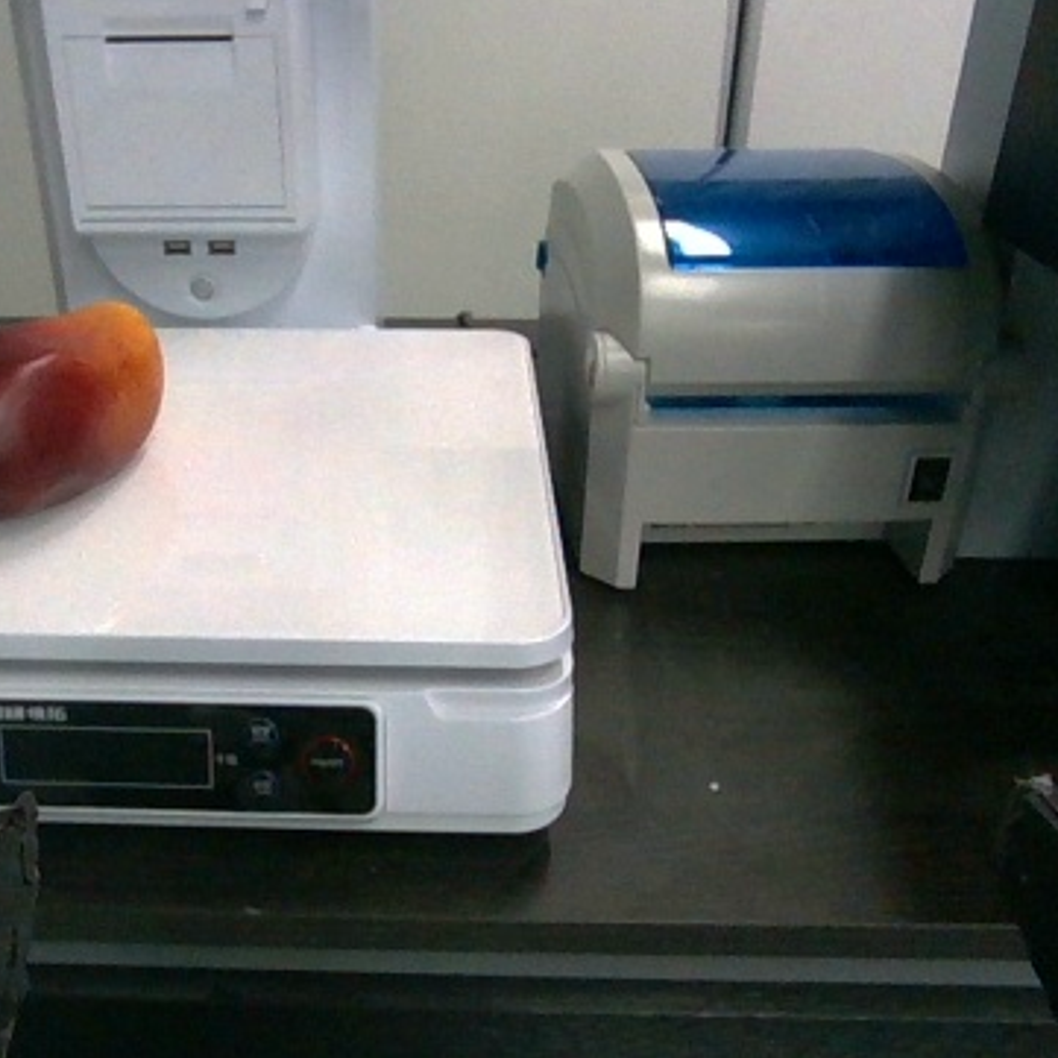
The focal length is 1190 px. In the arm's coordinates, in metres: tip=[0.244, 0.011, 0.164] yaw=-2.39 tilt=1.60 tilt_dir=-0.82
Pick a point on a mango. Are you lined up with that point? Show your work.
Mango: pixel (45, 411)
Where the gripper would land if lowered vertically: below the picture
Gap right in the picture ~ -0.133 m
Gap up in the picture ~ 0.300 m
Picture right, in the arm's axes = (cos(yaw), sin(yaw)) = (cos(-2.39), sin(-2.39)) = (-0.731, -0.683)
Picture up, in the arm's axes = (-sin(yaw), cos(yaw)) = (0.683, -0.731)
Move = gap right * picture right + gap up * picture up = -0.133 * (-0.731, -0.683) + 0.300 * (0.683, -0.731) = (0.302, -0.128) m
Goal = tip + move = (0.244, 0.011) + (0.302, -0.128) = (0.546, -0.117) m
Length of the move = sqrt(0.302**2 + (-0.128)**2) = 0.328 m
Lined up (within 0.02 m)? 0.328 >= 0.02, so no
